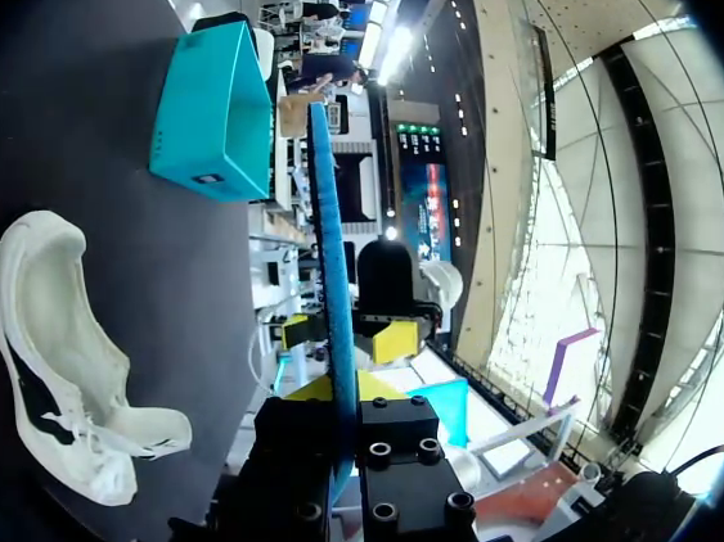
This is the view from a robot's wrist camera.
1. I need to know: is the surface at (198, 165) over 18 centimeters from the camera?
Yep.
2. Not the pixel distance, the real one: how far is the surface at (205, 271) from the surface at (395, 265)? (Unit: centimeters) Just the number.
48.2
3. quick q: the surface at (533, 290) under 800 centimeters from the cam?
Yep.
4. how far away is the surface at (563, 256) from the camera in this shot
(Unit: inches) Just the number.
166.3
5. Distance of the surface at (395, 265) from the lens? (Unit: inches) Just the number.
11.5
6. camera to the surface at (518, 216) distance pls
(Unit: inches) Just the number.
206.9
